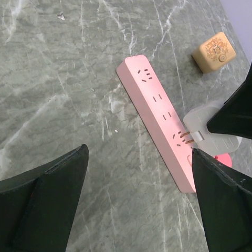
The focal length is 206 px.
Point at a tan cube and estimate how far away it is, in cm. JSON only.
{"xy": [214, 51], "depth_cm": 38.2}
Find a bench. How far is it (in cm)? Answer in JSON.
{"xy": [43, 78], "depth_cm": 21.6}
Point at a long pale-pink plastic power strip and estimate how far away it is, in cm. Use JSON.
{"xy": [153, 100], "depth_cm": 27.4}
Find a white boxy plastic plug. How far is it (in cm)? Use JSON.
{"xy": [203, 123], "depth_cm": 24.7}
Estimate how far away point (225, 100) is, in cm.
46.7
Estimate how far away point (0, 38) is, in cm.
20.2
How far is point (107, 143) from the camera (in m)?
0.241
